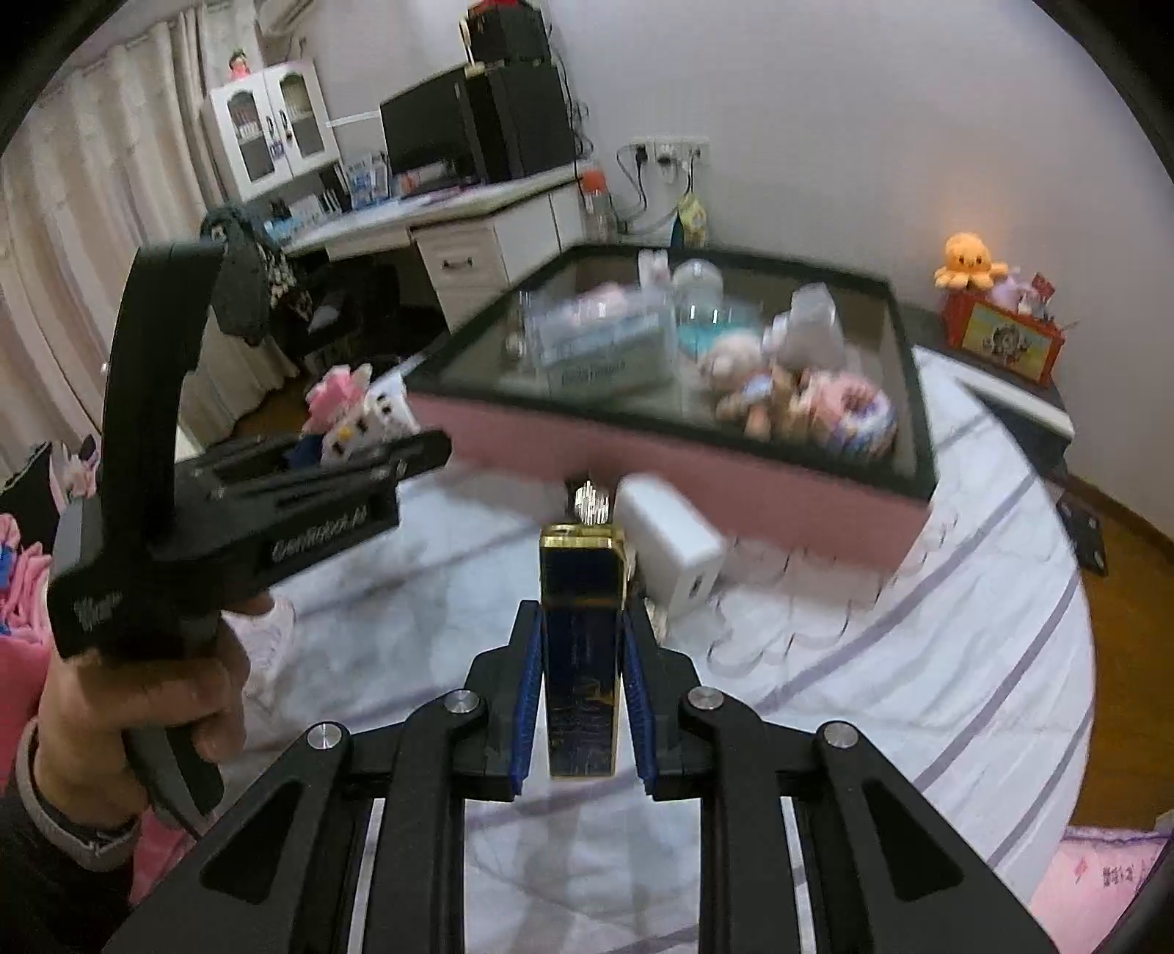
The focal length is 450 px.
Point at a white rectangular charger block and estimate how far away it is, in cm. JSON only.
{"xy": [679, 548], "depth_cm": 16.8}
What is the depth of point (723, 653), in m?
0.172
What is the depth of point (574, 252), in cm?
37.0
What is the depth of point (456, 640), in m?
0.193
